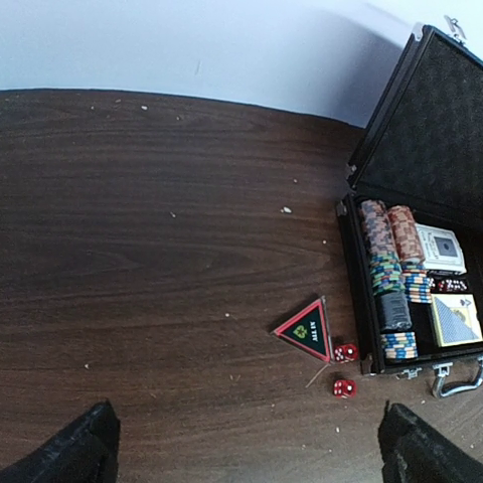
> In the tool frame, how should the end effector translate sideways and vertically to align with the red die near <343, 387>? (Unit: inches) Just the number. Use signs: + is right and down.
(3.5, 6.0)
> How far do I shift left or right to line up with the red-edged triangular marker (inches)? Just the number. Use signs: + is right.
2.1
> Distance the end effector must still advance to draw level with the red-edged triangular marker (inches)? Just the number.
7.5
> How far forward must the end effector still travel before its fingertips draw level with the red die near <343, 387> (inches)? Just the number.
6.1
